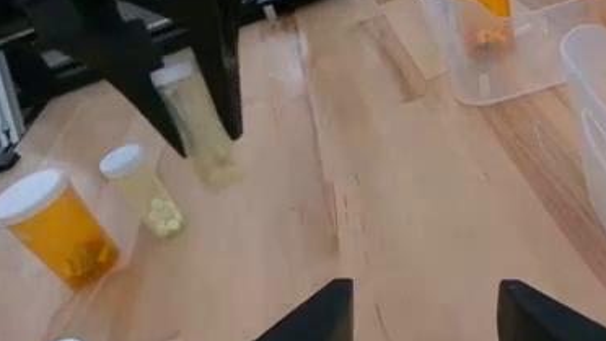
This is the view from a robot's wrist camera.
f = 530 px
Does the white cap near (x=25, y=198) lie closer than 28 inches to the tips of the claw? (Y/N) Y
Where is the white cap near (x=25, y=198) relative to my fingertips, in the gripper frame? 8.7 inches left, then 1.9 inches down, then 7.7 inches forward
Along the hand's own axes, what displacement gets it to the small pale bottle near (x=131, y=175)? 6.5 inches left, then 1.5 inches down, then 8.4 inches forward
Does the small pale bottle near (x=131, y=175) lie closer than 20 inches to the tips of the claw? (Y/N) Y
